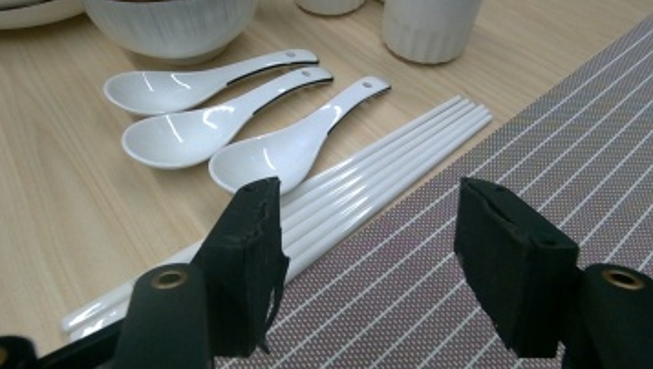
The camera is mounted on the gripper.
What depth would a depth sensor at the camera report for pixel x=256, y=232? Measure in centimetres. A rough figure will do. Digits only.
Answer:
8
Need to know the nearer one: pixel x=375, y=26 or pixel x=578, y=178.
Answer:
pixel x=578, y=178
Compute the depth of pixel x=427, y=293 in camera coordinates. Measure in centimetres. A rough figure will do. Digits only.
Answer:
18
